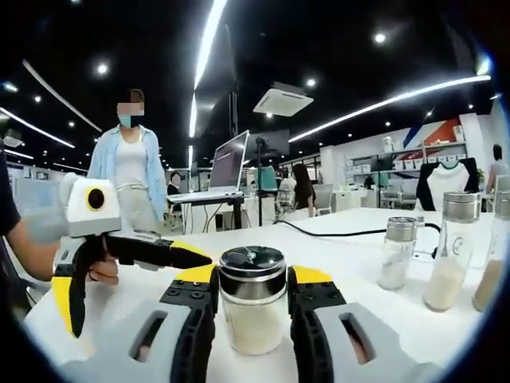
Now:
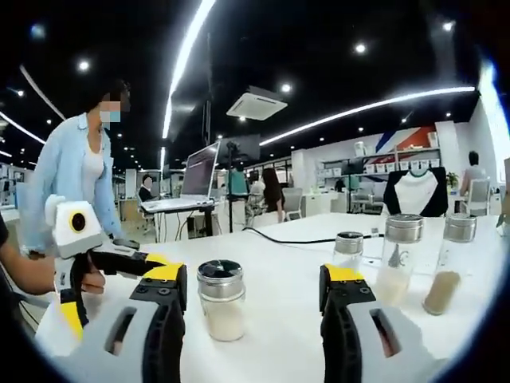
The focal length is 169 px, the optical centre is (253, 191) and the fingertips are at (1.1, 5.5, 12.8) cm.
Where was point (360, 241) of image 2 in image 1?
[414, 225]
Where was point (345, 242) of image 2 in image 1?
[398, 227]
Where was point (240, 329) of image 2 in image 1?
[273, 340]
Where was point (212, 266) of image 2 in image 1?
[241, 253]
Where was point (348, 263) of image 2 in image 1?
[399, 255]
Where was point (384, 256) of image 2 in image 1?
[440, 244]
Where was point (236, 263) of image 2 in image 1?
[273, 250]
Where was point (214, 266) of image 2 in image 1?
[244, 253]
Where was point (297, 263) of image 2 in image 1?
[337, 257]
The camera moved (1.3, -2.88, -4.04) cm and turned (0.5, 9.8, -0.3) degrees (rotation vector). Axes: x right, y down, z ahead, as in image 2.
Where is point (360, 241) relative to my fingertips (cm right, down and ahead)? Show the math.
Match in image 1: (414, 225)
Lens distortion: noticeable, but triangulation still works here
Without the rotation = (414, 225) rotated by (-0.5, -9.8, 0.3) degrees = (366, 223)
Disparity in y = 223 − 241 = -18 px
Pixels from centre = 223 − 191 = 32 px
Depth = (focal length × move down − pixels from centre × move ahead) / disparity = (169 × (-2.88) − 32 × (-4.04)) / (-18) = (-486.72 − (-129.28)) / (-18) = -357.44 / (-18) = 19.9 cm
Right of the camera ≈ 15.2 cm
Down from the camera ≈ 7.1 cm
Offset = (right, down, depth) − fingertips = (15.2, 7.1, 19.9) − (1.1, 5.5, 12.8) = (14.1, 1.6, 7.1) cm
Between the fingers? no
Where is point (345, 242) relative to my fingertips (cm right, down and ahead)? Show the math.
Match in image 1: (398, 227)
Lens distortion: noticeable, but triangulation still works here
Without the rotation = (398, 227) rotated by (-0.5, -9.8, 0.3) degrees = (354, 225)
Disparity in y = 225 − 242 = -17 px
Pixels from centre = 225 − 191 = 34 px
Depth = (focal length × move down − pixels from centre × move ahead) / disparity = (169 × (-2.88) − 34 × (-4.04)) / (-17) = (-486.72 − (-137.36)) / (-17) = -349.36 / (-17) = 20.6 cm
Right of the camera ≈ 13.0 cm
Down from the camera ≈ 7.3 cm
Offset = (right, down, depth) − fingertips = (13.0, 7.3, 20.6) − (1.1, 5.5, 12.8) = (11.9, 1.8, 7.8) cm
Between the fingers? no
